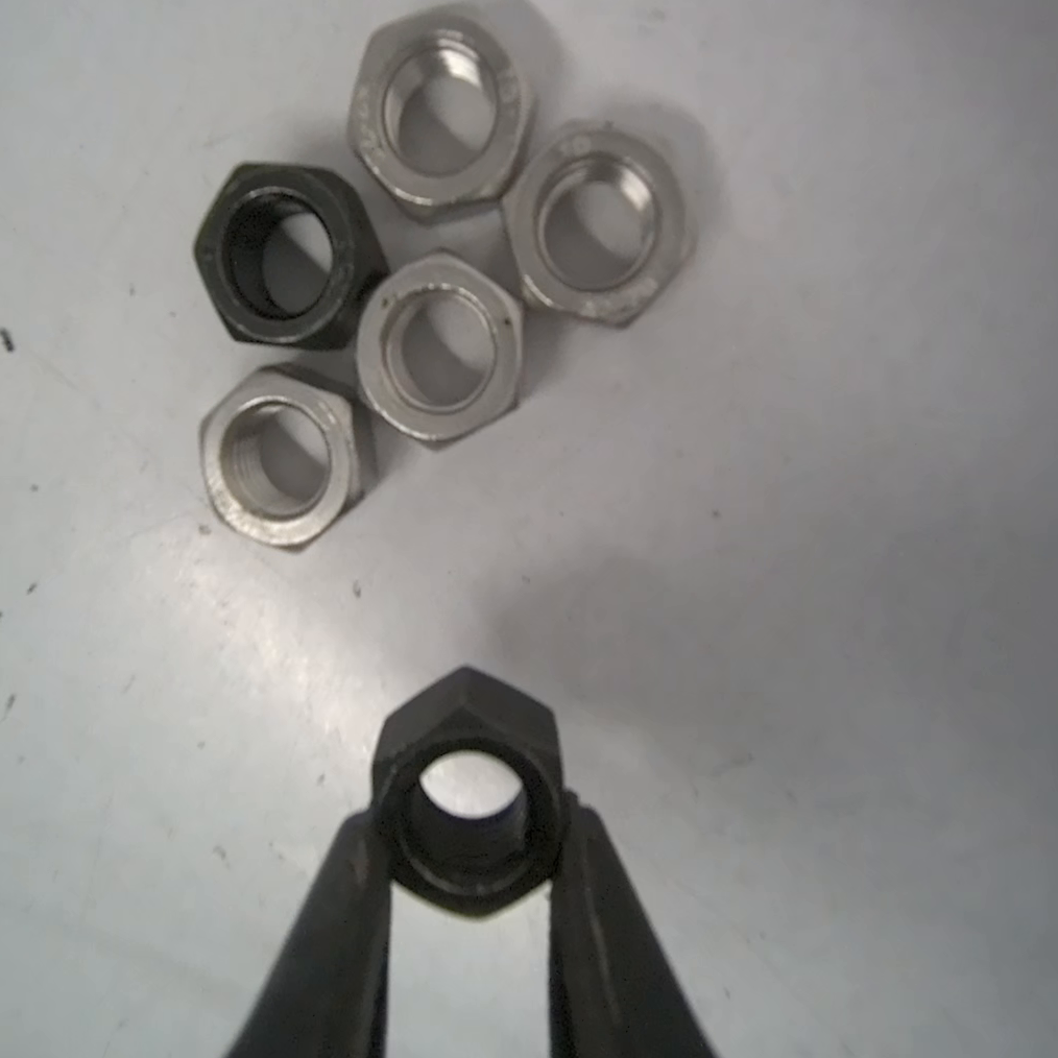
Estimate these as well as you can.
**Question:** Tell me how far into the scene the silver nut at (437, 43) sits, measured from the camera. (Unit: cm) Reply in plain English.
**Answer:** The image puts the silver nut at (437, 43) at a depth of 9.4 centimeters.

**Question:** What does the silver nut at (437, 43) measure across? (Unit: cm) Reply in plain English.
**Answer:** Width-wise, the silver nut at (437, 43) comes in at 2.3 centimeters.

**Question:** Edge to edge, how wide is the black nut at (270, 191)? (Unit: cm) Reply in plain English.
**Answer:** The true width of the black nut at (270, 191) is 2.5 centimeters.

**Question:** What's the z-distance of the black nut at (270, 191) from the camera? (Unit: cm) Reply in plain English.
**Answer:** The distance between the lens and the black nut at (270, 191) is 9.2 centimeters.

